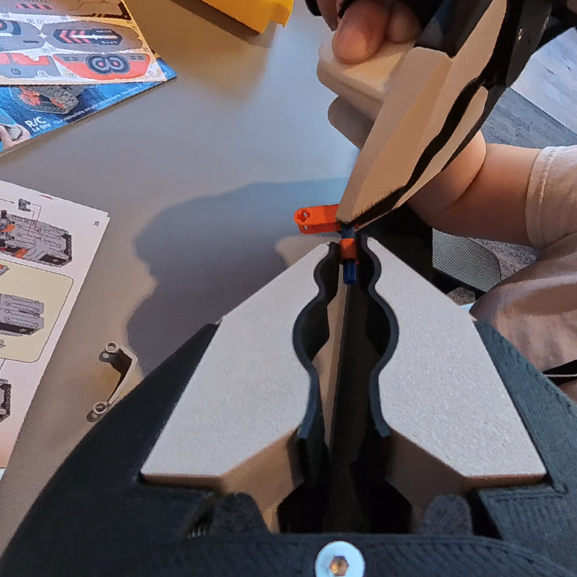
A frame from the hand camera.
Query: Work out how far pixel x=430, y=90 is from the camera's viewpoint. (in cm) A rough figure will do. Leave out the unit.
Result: 13
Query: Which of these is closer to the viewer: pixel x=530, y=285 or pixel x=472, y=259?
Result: pixel x=530, y=285
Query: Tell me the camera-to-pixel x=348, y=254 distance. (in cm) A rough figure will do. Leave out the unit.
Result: 14
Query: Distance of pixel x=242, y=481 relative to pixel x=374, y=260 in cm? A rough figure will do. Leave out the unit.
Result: 7
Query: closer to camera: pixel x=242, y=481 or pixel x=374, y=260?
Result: pixel x=242, y=481
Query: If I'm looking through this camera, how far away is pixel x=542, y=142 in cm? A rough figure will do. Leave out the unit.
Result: 216
